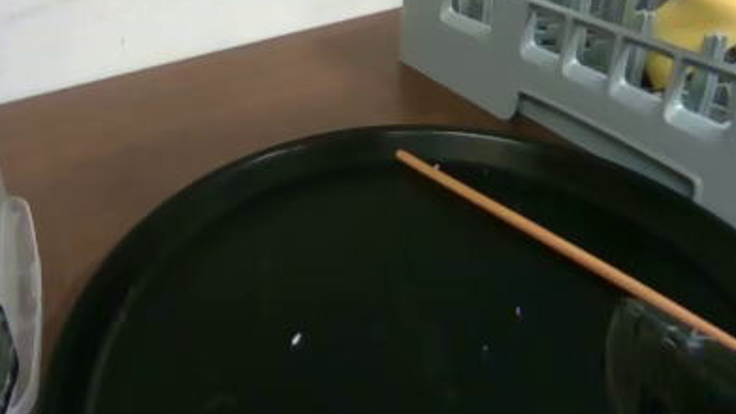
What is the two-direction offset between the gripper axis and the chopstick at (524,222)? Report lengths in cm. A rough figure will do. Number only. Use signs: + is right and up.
13, -14
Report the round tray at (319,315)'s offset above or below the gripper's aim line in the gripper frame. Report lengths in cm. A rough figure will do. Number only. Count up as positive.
-16
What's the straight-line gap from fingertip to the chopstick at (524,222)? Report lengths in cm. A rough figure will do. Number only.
30
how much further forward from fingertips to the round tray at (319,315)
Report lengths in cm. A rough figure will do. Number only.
17
